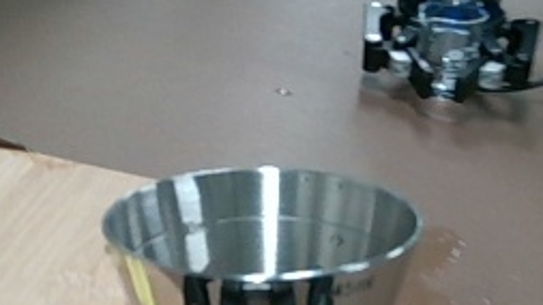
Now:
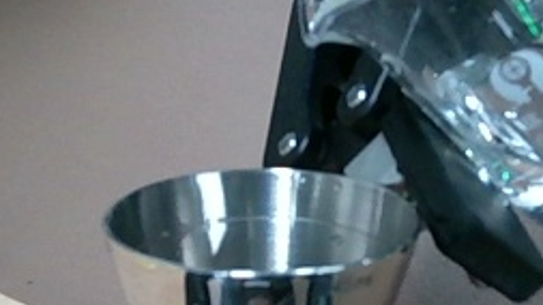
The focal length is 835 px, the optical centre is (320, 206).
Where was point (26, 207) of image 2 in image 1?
[76, 143]
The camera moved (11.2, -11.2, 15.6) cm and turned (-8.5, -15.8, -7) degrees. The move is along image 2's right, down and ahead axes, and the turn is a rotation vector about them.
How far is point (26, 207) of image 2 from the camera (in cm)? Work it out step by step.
In image 1: (76, 143)
Lens distortion: small
Corrected for the turn = (76, 143) rotated by (8.5, 15.8, 7) degrees = (327, 5)
Disparity in x = 327 - 26 = 301 px
Pixels from centre = 327 - 320 = 7 px
Depth = (focal length * move right - pixels from centre * move ahead) / disparity = (835 * 11.2 - 7 * 15.6) / 301 = (9352 - 109.2) / 301 = 9242.8 / 301 = 30.7 cm
